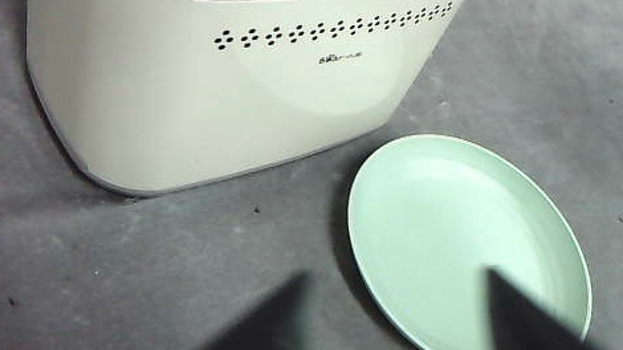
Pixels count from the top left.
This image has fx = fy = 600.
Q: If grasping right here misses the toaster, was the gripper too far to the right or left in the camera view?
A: Right
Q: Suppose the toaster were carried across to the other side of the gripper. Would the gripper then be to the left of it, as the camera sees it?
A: Yes
